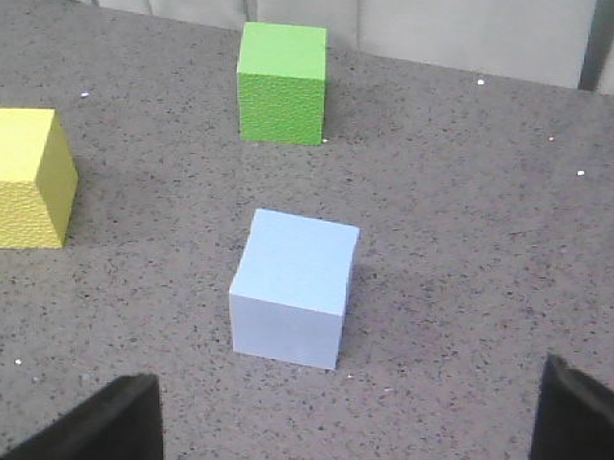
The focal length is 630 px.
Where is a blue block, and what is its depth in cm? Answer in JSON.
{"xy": [289, 288], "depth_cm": 32.6}
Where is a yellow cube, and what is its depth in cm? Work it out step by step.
Location: (4, 176)
Edge pixels: (4, 109), (4, 246)
Apparent span = 246 − 109 = 137 px
True span ≈ 8.3 cm
Depth = focal length × true span / apparent span = 630 × 8.3 / 137 = 38.2 cm
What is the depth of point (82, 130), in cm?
47.2
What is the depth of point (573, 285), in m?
0.423
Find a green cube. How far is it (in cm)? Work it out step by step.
Location: (281, 70)
Edge pixels: (277, 142), (284, 24)
Apparent span = √((284 − 277)² + (142 − 24)²) = 118 px
True span ≈ 8.5 cm
Depth = focal length × true span / apparent span = 630 × 8.5 / 118 = 45.4 cm
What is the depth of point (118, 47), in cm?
53.7
